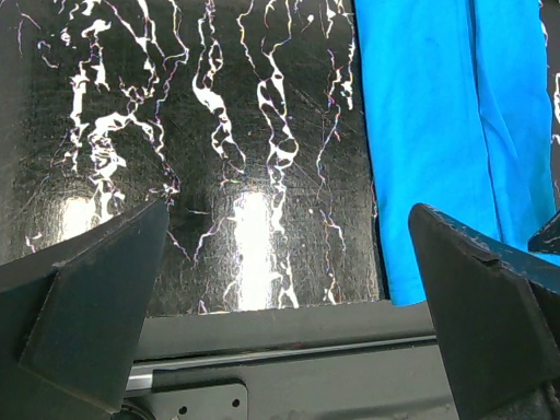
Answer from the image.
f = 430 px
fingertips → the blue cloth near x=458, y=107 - 12.9 inches.
